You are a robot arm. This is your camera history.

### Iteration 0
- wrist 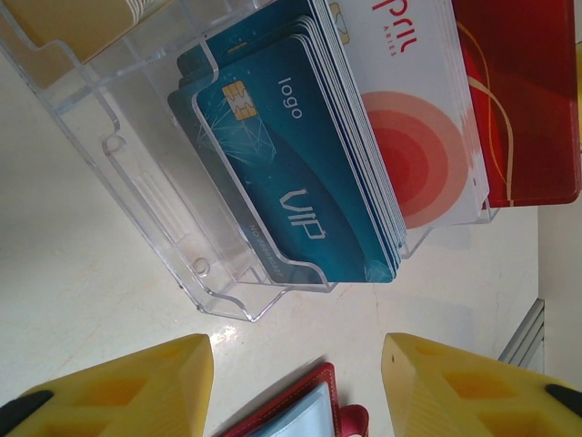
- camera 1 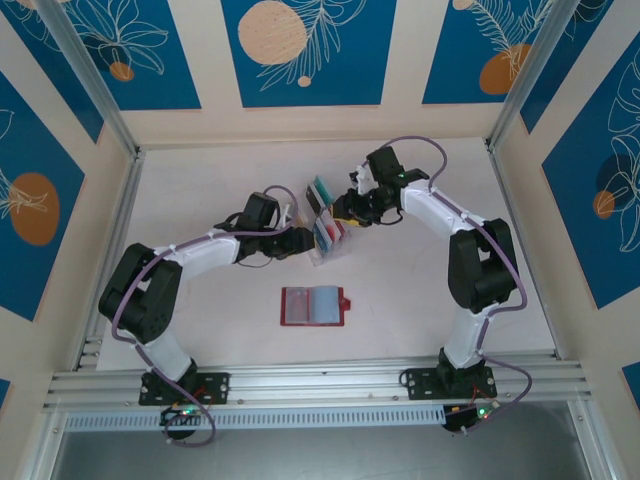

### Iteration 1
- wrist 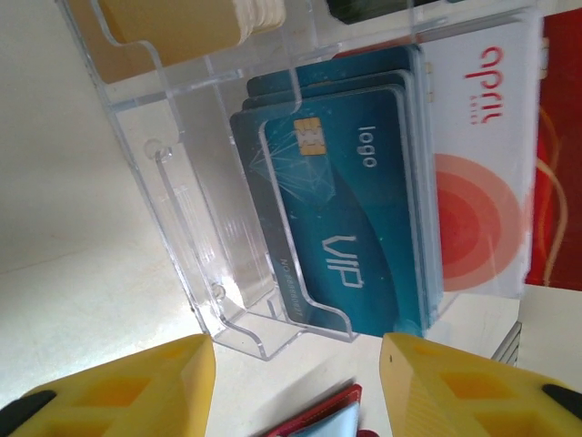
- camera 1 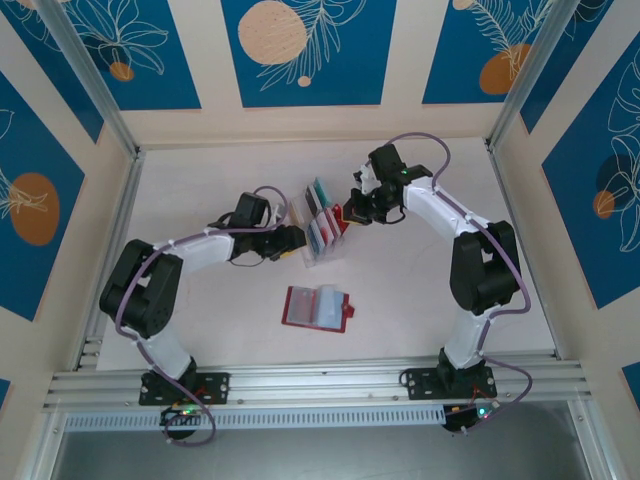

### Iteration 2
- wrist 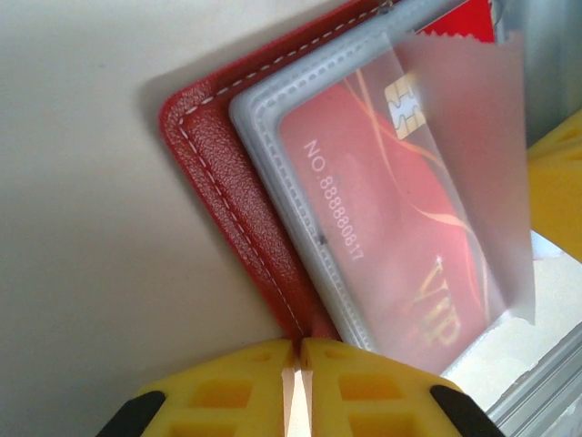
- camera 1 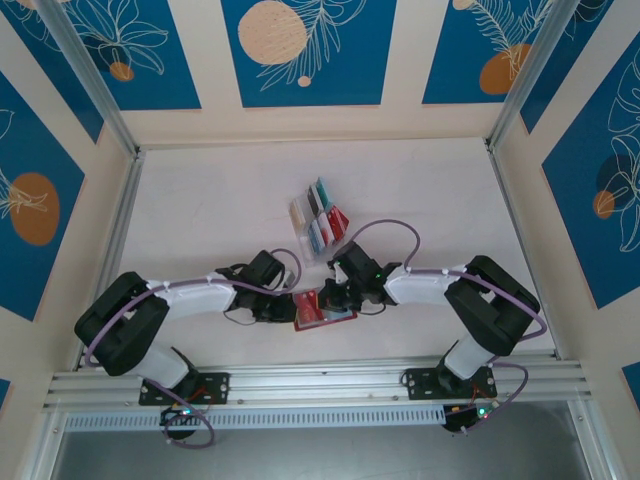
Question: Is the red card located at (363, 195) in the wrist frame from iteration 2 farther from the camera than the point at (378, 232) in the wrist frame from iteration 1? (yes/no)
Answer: No

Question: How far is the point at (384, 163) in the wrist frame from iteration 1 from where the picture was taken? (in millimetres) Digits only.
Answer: 101

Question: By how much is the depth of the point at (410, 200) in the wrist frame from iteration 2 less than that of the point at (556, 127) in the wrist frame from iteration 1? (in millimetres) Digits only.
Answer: 25

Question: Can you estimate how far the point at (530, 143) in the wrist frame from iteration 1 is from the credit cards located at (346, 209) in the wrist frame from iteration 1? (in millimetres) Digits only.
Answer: 57

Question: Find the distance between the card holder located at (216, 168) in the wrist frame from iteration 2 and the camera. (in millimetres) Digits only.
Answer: 63

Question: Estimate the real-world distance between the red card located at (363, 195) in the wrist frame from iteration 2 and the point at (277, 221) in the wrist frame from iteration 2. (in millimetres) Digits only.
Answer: 19

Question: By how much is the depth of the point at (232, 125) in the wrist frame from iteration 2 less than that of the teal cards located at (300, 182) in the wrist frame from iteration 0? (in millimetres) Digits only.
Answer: 51

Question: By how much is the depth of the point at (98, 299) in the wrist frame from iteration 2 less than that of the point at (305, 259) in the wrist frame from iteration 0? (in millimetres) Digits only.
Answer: 69

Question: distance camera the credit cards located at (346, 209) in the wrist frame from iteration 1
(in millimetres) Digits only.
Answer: 114

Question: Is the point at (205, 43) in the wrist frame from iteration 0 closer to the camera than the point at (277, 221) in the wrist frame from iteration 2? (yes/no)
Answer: No

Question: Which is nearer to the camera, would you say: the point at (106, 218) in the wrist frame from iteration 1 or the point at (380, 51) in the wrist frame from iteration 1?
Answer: point at (380, 51) in the wrist frame from iteration 1

